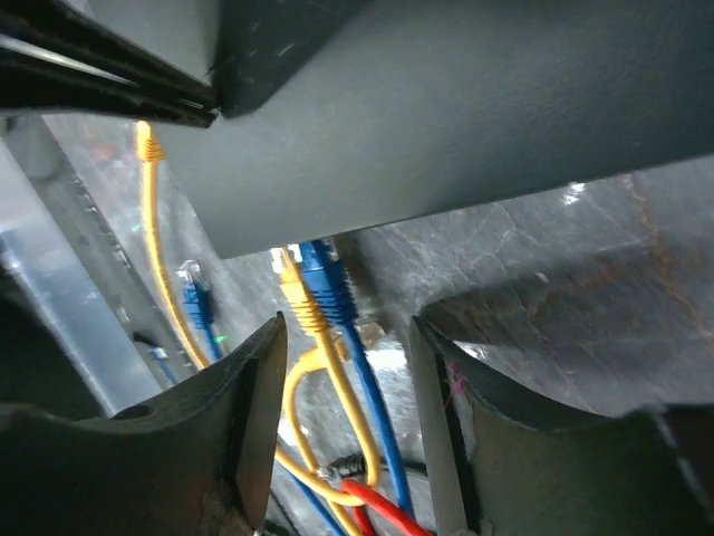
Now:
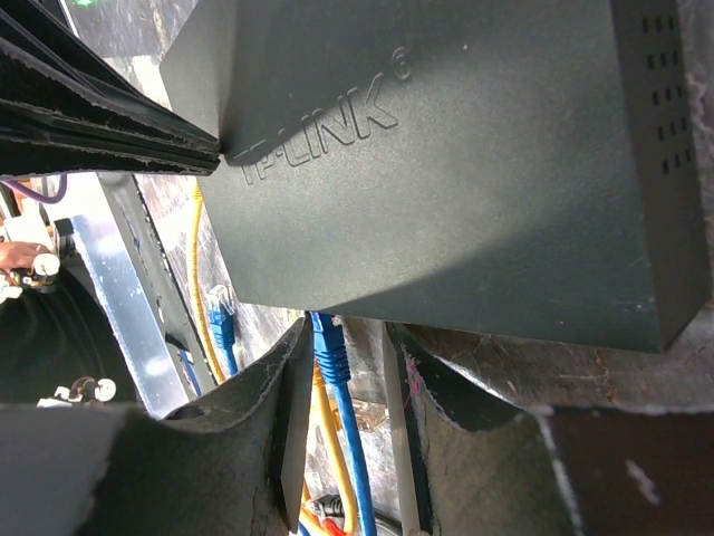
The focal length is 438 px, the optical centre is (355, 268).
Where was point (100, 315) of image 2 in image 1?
[51, 336]
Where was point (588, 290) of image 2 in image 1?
[670, 91]
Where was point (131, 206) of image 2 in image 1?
[71, 200]
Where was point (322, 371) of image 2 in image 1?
[327, 313]
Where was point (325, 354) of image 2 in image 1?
[327, 293]
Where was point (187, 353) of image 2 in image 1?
[160, 349]
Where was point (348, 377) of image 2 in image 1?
[355, 316]
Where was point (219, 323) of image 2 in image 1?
[195, 301]
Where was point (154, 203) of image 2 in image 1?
[99, 190]
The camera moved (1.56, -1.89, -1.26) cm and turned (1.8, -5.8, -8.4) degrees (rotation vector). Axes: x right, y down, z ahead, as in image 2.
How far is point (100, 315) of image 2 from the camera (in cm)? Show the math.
Match in image 1: (51, 336)
Lens distortion: small
Without the rotation = (51, 336) rotated by (-1.8, 5.8, 8.4) degrees = (104, 306)
Shift in y = 306 - 315 = -9 px, too small to triangulate
Depth ≈ 86.0 cm
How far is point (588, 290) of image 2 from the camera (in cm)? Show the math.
Match in image 1: (670, 91)
Lens distortion: small
Without the rotation = (670, 91) rotated by (-1.8, 5.8, 8.4) degrees = (763, 147)
Shift in x = 763 - 588 = 175 px
Pixels from centre = 763 - 355 = 408 px
Depth = (focal length × move right - pixels from centre × move ahead) / shift = (438 × 1.56 - 408 × (-1.26)) / 175 = (683.28 - (-514.08)) / 175 = 1197.36 / 175 = 6.8 cm
